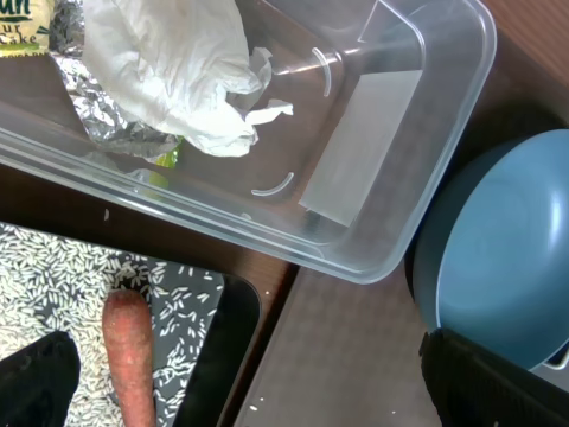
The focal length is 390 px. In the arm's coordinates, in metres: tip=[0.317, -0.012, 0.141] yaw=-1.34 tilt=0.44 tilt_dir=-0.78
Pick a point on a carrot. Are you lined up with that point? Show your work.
Carrot: pixel (127, 316)
Spot straight below the gripper: (152, 216)
Error right in the picture ≈ -0.020 m
Error up in the picture ≈ -0.048 m
Picture right, in the arm's axes = (cos(yaw), sin(yaw)) = (cos(-1.34), sin(-1.34)) = (0.229, -0.973)
Picture up, in the arm's axes = (-sin(yaw), cos(yaw)) = (0.973, 0.229)
Move = error right * picture right + error up * picture up = -0.020 * (0.229, -0.973) + (-0.048) * (0.973, 0.229) = (-0.051, 0.008) m
Goal = tip + move = (0.317, -0.012) + (-0.051, 0.008) = (0.266, -0.004) m
Length of the move = sqrt((-0.051)^2 + 0.008^2) = 0.052 m
Lined up (within 0.02 m)? 0.052 >= 0.02, so no
